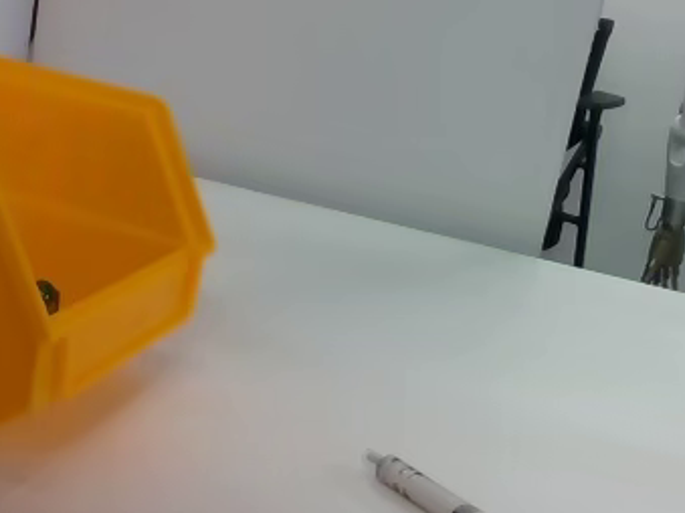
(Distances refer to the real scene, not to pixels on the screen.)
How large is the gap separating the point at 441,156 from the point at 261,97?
14.1cm

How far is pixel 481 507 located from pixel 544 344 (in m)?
0.210

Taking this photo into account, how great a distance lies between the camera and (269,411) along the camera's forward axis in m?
0.556

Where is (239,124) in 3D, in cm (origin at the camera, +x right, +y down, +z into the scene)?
(-7.7, -9.9, 92.3)

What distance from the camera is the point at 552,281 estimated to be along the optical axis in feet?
2.674

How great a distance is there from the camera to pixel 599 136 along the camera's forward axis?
2.581 metres

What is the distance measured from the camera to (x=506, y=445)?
1.852 feet

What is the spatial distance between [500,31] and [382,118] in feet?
0.351

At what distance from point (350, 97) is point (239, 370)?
35.4 cm

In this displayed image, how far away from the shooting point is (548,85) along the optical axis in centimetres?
86.3

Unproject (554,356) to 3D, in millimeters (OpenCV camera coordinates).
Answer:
(119, 56, 684)

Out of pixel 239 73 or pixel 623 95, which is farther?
pixel 623 95

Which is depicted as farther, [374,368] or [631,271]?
[631,271]

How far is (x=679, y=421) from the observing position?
0.625 m

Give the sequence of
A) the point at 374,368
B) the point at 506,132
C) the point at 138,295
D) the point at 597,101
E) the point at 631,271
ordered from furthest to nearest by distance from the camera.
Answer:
1. the point at 631,271
2. the point at 597,101
3. the point at 506,132
4. the point at 374,368
5. the point at 138,295

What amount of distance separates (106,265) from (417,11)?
38.2cm

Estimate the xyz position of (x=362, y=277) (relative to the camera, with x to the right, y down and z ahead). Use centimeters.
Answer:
(1.2, 1.3, 75.7)

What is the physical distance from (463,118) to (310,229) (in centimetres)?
14.4

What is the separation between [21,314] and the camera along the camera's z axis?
0.447 m

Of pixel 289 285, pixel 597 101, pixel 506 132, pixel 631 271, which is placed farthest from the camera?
pixel 631 271

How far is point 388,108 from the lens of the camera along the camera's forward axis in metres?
0.894

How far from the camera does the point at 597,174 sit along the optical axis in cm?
277.2

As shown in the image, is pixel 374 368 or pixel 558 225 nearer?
pixel 374 368
